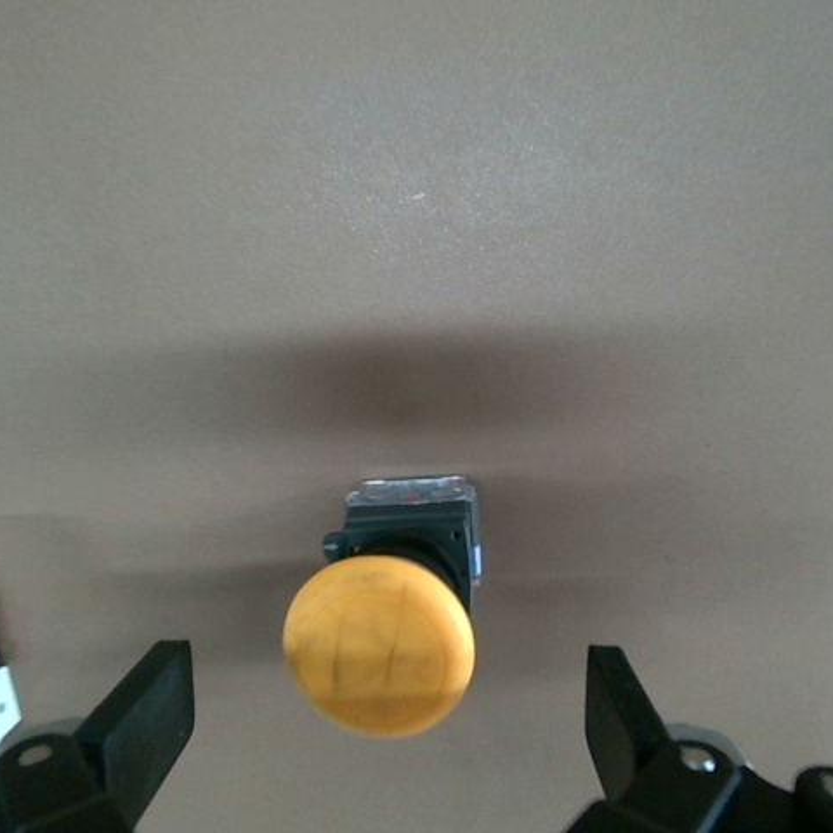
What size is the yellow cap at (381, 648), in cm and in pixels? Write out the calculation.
Real span ≈ 3.8 cm
Endpoints: (311, 578), (446, 713)
Apparent span = √((446 − 311)² + (713 − 578)²) = 191 px
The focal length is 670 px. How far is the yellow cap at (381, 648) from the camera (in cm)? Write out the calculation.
Depth = focal length × real span / apparent span = 670 × 3.8 / 191 = 13.3 cm
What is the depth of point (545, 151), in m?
0.189
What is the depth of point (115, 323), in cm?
19.9
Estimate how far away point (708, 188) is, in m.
0.190
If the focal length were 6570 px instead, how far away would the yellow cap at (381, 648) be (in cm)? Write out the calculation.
Depth = focal length × real span / apparent span = 6570 × 3.8 / 191 = 130.7 cm
